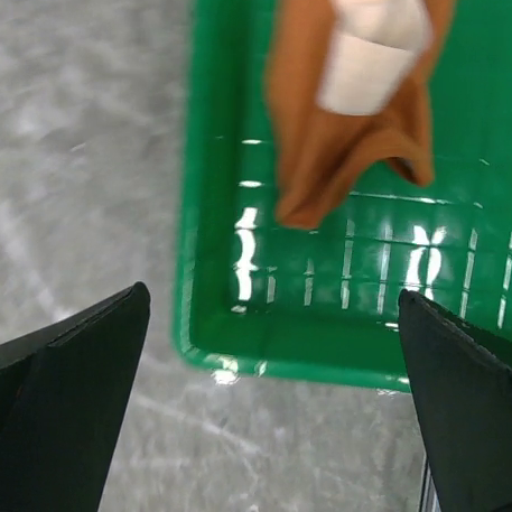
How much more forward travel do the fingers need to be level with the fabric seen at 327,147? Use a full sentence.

In the pointing direction, the distance still to close between the jaws and the fabric seen at 327,147 is 4 inches.

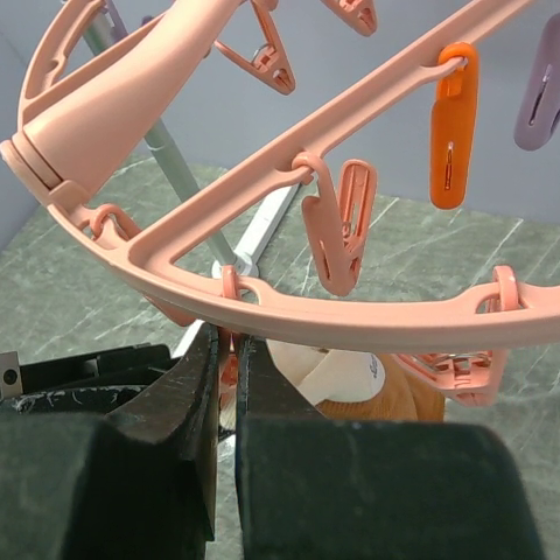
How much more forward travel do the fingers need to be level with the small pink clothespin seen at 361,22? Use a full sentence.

In the pointing direction, the distance still to close between the jaws and the small pink clothespin seen at 361,22 is 8 inches.

